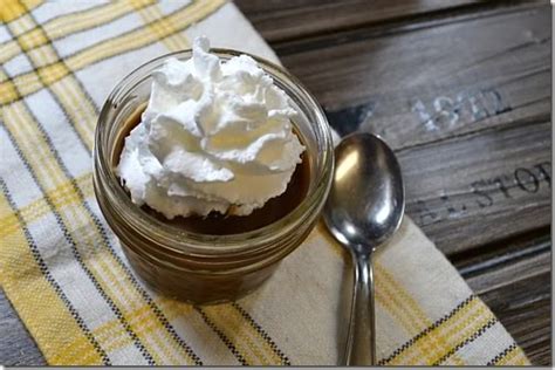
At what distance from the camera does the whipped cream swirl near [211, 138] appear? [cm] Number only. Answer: 34.3
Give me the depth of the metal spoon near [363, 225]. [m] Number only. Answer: 0.408
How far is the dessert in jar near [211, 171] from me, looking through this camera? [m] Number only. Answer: 0.342
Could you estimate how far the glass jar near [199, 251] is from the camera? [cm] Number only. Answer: 34.5
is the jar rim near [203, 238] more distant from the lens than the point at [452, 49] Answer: no
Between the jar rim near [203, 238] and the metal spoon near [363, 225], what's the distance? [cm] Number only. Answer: 8.4
